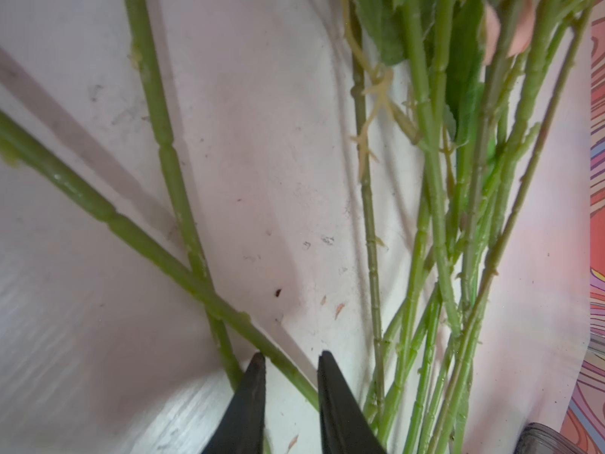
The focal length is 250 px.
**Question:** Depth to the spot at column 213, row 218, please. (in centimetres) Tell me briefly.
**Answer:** Depth: 8.4 centimeters.

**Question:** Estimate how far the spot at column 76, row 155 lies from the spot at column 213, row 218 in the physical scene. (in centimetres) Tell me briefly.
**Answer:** 3.8 centimeters

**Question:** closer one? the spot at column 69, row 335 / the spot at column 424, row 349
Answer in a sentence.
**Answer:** The spot at column 69, row 335 is closer.

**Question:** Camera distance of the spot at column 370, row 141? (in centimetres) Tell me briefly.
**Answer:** Somewhere near 11.9 centimeters.

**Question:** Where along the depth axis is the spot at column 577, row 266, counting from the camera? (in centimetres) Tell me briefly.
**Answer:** About 44.4 centimeters from the camera.

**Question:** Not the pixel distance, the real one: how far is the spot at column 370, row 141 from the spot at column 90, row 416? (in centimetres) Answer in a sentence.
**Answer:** I get 13.7 centimeters.

